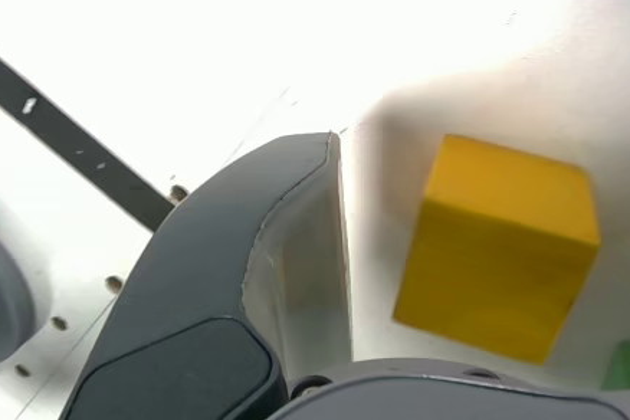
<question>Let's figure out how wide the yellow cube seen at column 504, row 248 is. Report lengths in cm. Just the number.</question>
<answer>3.9</answer>
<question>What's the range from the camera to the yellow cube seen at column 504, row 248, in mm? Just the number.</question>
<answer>128</answer>
